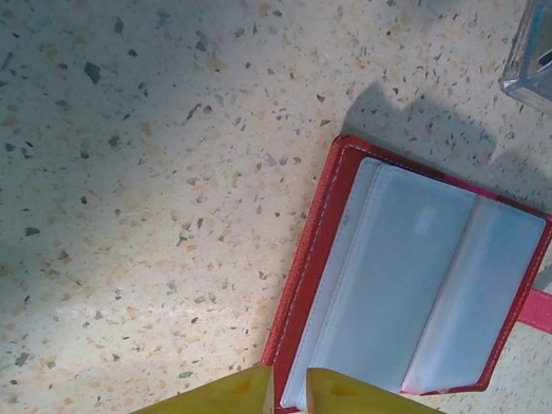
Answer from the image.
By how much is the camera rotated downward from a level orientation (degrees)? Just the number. 56
